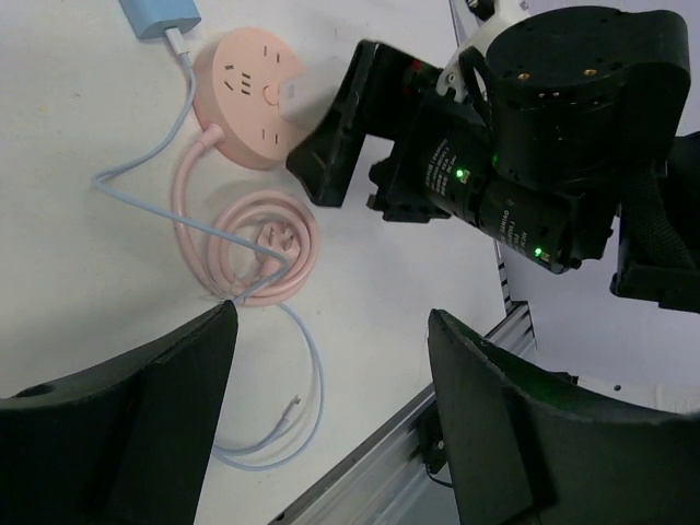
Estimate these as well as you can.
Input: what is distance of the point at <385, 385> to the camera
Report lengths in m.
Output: approximately 0.448 m
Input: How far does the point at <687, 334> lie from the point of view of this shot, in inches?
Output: approximately 24.4 in
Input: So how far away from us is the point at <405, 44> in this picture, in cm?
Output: approximately 53.3 cm
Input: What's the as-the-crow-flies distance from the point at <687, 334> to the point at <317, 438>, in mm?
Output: approximately 581 mm
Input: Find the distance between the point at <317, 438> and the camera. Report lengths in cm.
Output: approximately 37.1 cm
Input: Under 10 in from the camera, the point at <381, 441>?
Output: no
